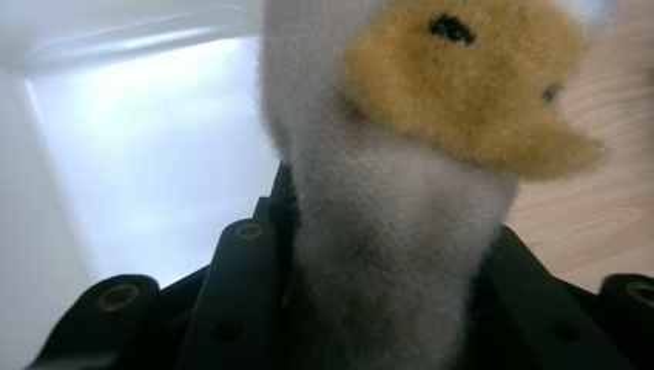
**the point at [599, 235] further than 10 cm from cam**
Yes.

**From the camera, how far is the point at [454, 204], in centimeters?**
Estimated at 6.0 cm.

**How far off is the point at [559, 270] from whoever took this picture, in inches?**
About 13.1 in.

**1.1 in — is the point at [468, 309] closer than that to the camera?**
No.

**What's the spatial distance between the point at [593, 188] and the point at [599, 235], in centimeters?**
roughly 4.8 cm

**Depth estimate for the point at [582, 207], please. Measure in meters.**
It's 0.335 m away.

